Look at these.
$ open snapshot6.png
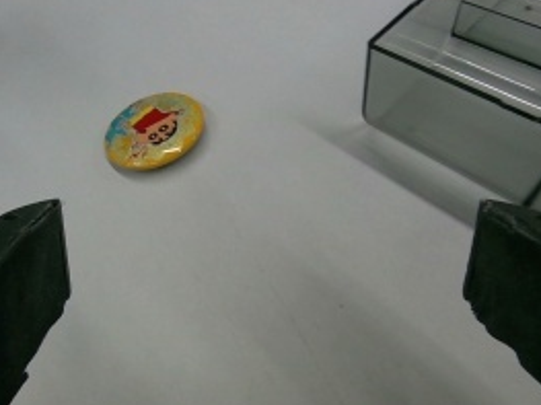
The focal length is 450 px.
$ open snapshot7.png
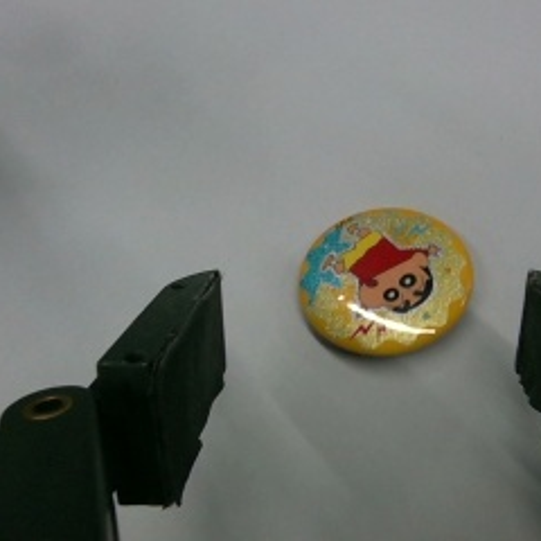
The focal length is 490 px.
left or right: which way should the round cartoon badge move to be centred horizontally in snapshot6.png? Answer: Right.
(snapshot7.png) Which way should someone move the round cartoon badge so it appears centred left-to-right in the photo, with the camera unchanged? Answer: Left.
